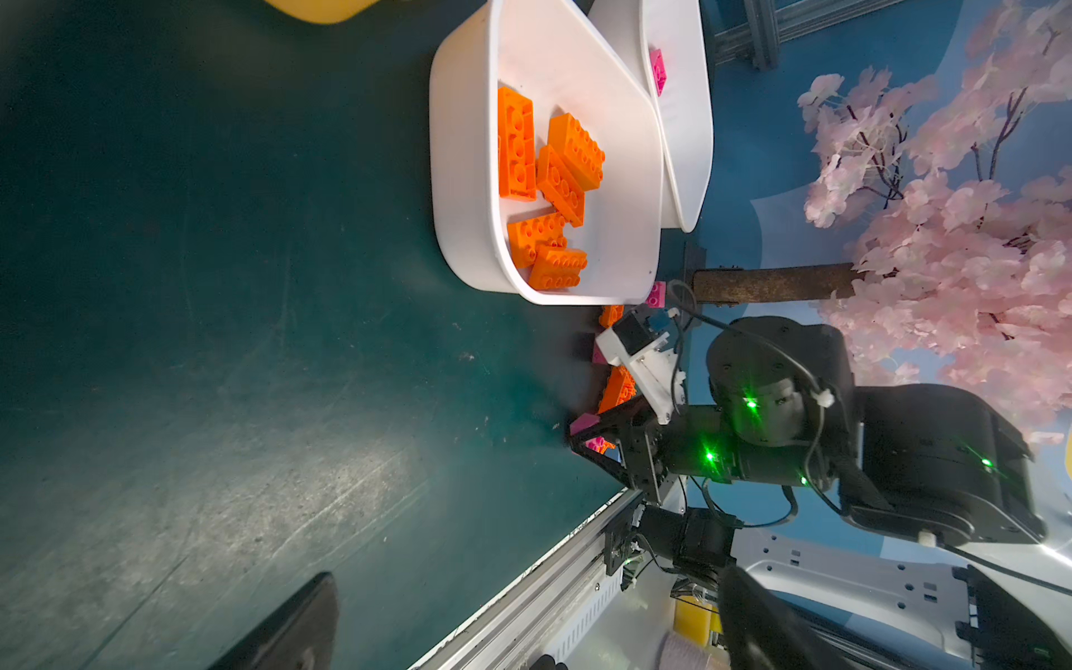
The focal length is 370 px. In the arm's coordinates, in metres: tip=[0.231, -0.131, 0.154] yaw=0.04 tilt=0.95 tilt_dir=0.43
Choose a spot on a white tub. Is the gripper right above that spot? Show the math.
White tub: pixel (530, 45)
Where the gripper would land: (289, 455)
Gap right in the picture ≈ 0.144 m
Gap up in the picture ≈ 0.220 m
Picture right, in the arm's axes = (cos(yaw), sin(yaw)) = (cos(0.04), sin(0.04)) = (0.999, 0.040)
Picture up, in the arm's axes = (-sin(yaw), cos(yaw)) = (-0.040, 0.999)
Move = gap right × picture right + gap up × picture up = 0.144 × (0.999, 0.040) + 0.220 × (-0.040, 0.999) = (0.135, 0.226) m
Goal = tip + move = (0.231, -0.131) + (0.135, 0.226) = (0.366, 0.095) m
Length of the move = √(0.135² + 0.226²) = 0.263 m
Lined up (within 0.02 m)? 0.263 ≥ 0.02, so no
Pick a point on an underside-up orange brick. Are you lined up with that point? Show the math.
Underside-up orange brick: pixel (556, 182)
Where the gripper would land: (289, 455)
Gap right in the picture ≈ 0.197 m
Gap up in the picture ≈ 0.157 m
Picture right, in the arm's axes = (cos(yaw), sin(yaw)) = (cos(0.04), sin(0.04)) = (0.999, 0.040)
Picture up, in the arm's axes = (-sin(yaw), cos(yaw)) = (-0.040, 0.999)
Move = gap right × picture right + gap up × picture up = 0.197 × (0.999, 0.040) + 0.157 × (-0.040, 0.999) = (0.191, 0.165) m
Goal = tip + move = (0.231, -0.131) + (0.191, 0.165) = (0.422, 0.034) m
Length of the move = √(0.191² + 0.165²) = 0.252 m
Lined up (within 0.02 m)? 0.252 ≥ 0.02, so no
